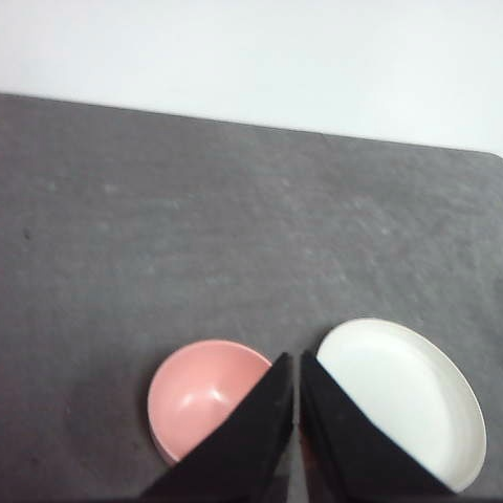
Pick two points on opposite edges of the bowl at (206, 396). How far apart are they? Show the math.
Actual size ≈ 11.1 cm
Edges: (151, 433), (240, 344)
Size in the image = √((240 - 151)² + (433 - 344)²) = 126 px
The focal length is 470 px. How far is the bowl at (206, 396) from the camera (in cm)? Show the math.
Distance from the camera = focal length × actual size / size in the image = 470 × 11.1 / 126 = 41.4 cm
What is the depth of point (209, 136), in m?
0.773
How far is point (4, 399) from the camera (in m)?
0.385
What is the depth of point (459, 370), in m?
0.608
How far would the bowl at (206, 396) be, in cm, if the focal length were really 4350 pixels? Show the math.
Distance from the camera = focal length × actual size / size in the image = 4350 × 11.1 / 126 = 383.2 cm
